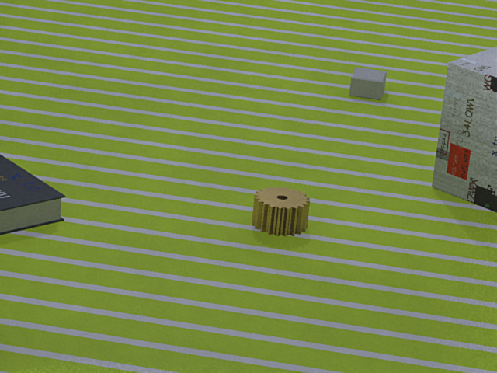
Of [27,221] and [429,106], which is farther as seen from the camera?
[429,106]

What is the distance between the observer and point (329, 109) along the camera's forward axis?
4.499ft

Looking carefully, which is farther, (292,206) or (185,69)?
(185,69)

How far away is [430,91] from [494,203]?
0.231 meters

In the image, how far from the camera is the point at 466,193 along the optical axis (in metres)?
1.229

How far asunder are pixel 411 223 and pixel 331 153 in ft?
0.397

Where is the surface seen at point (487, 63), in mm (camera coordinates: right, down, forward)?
(157, -81, 1217)

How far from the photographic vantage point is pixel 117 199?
46.61 inches

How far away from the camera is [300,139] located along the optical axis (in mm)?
1310

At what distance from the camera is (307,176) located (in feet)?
4.090

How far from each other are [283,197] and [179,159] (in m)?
0.117

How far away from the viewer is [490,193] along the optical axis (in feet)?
3.988

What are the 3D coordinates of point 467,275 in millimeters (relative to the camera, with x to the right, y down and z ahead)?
(132, 54, 1122)

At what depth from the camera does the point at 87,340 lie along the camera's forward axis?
3.290 feet

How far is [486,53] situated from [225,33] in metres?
0.335

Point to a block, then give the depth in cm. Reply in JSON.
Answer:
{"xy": [367, 83], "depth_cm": 139.6}

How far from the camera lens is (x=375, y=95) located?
55.08 inches
